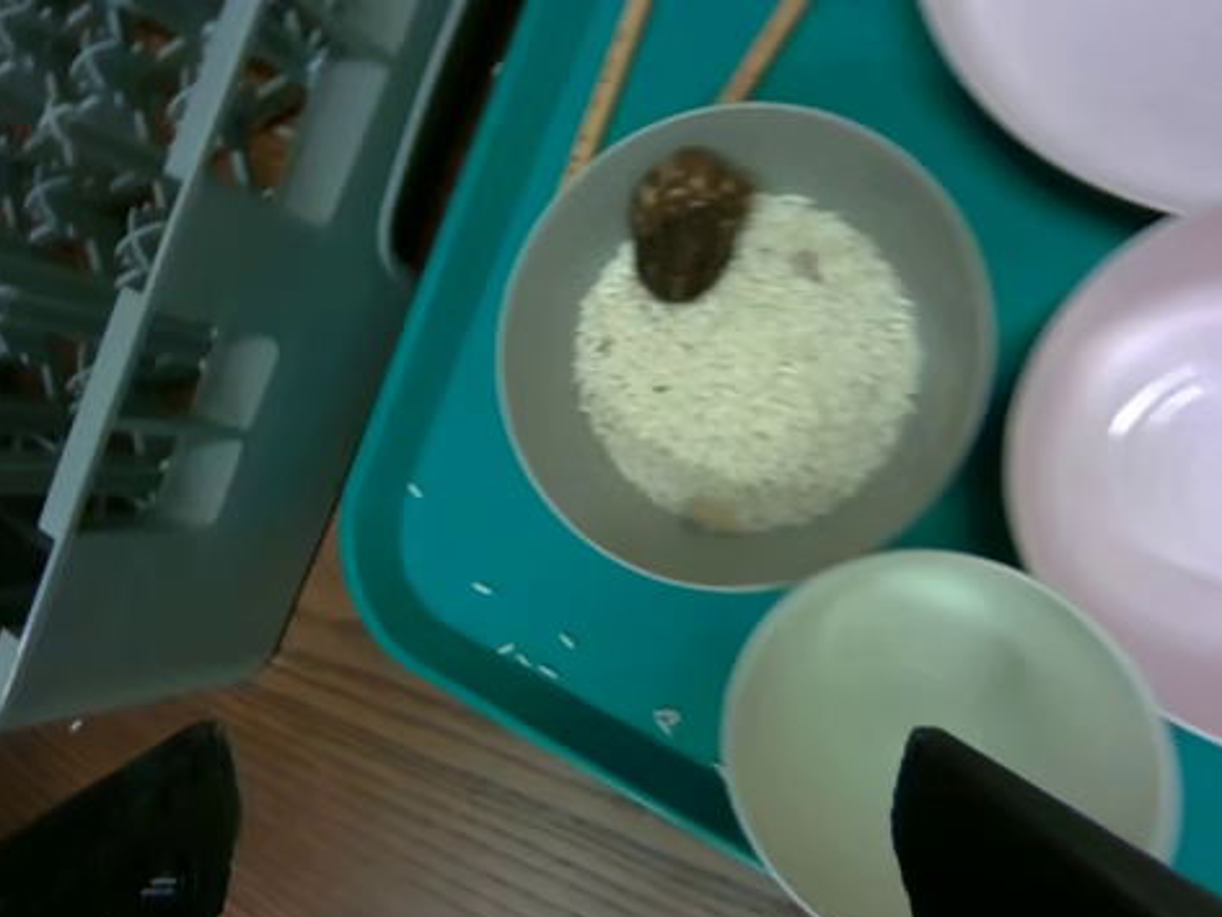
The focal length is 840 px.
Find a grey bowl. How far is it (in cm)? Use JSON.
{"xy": [814, 156], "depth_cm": 21.0}
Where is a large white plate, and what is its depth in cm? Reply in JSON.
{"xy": [1194, 102], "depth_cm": 20.9}
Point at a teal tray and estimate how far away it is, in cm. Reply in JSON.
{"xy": [475, 573], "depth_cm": 27.8}
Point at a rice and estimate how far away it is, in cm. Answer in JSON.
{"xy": [752, 387], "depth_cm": 23.7}
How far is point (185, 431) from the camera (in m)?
0.23
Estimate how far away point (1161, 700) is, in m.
0.17
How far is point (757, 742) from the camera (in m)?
0.17
